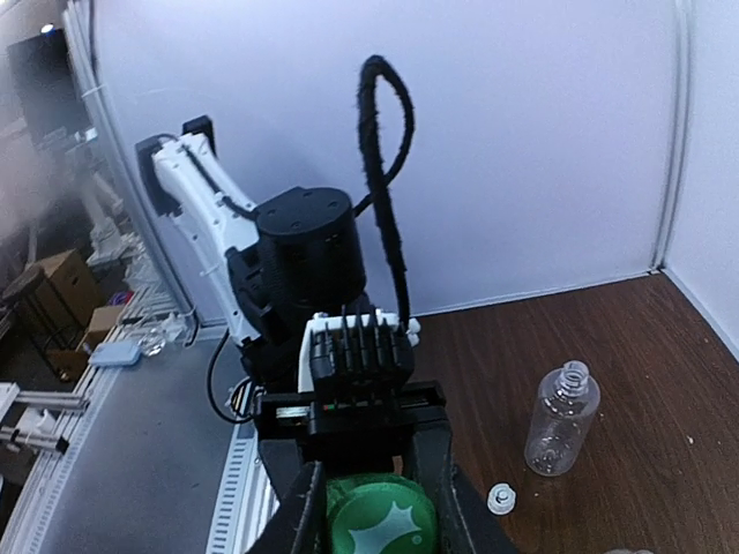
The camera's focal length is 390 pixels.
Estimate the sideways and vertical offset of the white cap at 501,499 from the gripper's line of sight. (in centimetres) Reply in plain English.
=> Jog 14.2 centimetres right and 29.9 centimetres down.
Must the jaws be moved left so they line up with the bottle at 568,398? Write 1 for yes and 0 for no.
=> 0
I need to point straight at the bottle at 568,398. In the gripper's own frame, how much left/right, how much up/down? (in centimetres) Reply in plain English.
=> It's 18.8 centimetres right and 16.1 centimetres down.
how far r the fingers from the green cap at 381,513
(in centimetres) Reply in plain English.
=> About 1.0 centimetres straight-line.
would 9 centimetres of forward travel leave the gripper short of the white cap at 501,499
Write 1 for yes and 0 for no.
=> 1
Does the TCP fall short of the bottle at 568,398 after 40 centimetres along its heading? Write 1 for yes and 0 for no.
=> 0
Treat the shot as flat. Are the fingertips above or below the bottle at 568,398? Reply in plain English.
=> In the shot, the fingertips are below the bottle at 568,398.
